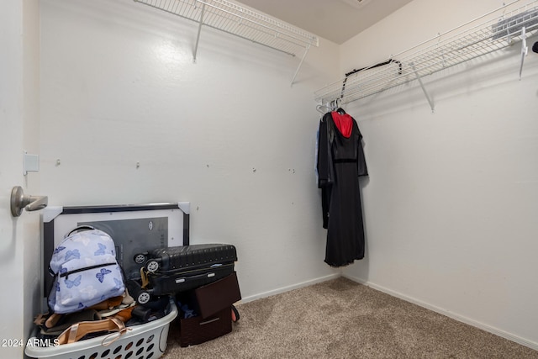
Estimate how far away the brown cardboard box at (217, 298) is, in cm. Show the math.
Endpoints: (196, 305), (239, 286)
Real span ≈ 28.3 cm
Span in the image = sqrt((239 - 196)^2 + (305 - 286)^2) = 47 px
Focal length ≈ 250 px
Depth = focal length * real span / span in the image = 250 * 28.3 / 47 = 150.5 cm
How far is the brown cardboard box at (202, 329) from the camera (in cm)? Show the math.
Endpoints: (178, 333), (232, 321)
Real span ≈ 33.0 cm
Span in the image = sqrt((232 - 178)^2 + (333 - 321)^2) = 55 px
Depth = focal length * real span / span in the image = 250 * 33.0 / 55 = 150.0 cm
